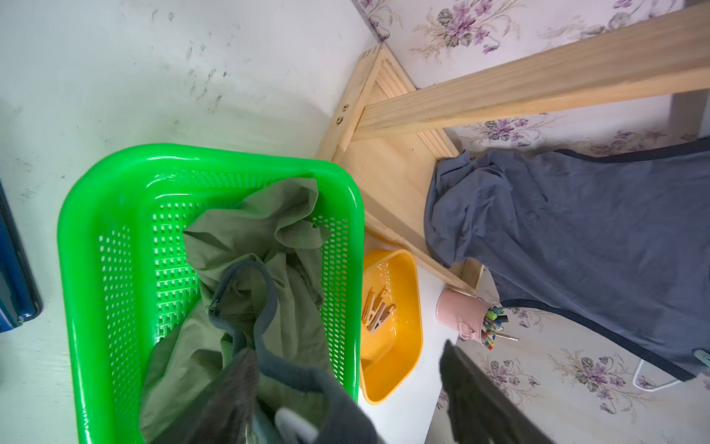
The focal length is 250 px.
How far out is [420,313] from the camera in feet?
1.592

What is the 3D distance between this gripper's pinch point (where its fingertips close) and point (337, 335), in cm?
27.3

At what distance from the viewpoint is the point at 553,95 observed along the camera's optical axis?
181mm

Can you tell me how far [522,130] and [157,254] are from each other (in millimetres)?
655

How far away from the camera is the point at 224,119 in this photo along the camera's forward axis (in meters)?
0.299

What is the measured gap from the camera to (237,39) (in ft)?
0.980

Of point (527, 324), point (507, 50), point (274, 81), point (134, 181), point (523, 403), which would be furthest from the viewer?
point (527, 324)

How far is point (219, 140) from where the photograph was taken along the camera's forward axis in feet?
0.978

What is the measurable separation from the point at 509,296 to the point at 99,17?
0.754 meters

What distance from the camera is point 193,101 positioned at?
0.910ft

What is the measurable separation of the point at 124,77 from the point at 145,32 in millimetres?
48

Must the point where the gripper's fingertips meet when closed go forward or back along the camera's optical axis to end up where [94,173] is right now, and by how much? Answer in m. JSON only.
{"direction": "forward", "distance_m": 0.074}

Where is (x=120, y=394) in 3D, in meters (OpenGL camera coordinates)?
(-0.193, -0.137, -0.208)

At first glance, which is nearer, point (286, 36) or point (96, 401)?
point (96, 401)

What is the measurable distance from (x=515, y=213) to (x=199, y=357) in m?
0.616

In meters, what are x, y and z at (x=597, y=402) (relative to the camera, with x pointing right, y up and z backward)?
(0.584, -0.405, -0.587)

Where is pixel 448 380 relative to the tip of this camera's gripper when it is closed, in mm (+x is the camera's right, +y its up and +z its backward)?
(35, -3, 7)

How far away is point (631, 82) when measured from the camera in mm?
151

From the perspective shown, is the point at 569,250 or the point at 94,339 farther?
the point at 569,250

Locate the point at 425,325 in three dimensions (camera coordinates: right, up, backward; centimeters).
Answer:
(18.8, -25.1, -62.9)

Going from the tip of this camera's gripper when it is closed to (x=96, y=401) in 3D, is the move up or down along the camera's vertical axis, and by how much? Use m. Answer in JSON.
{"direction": "down", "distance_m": 0.073}

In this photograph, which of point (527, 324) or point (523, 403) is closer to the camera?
point (523, 403)

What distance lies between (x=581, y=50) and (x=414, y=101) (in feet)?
0.480

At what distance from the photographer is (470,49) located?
16.49 inches

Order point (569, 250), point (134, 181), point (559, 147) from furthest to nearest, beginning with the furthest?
1. point (559, 147)
2. point (569, 250)
3. point (134, 181)

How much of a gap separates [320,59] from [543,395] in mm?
899

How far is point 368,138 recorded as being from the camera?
0.353 metres
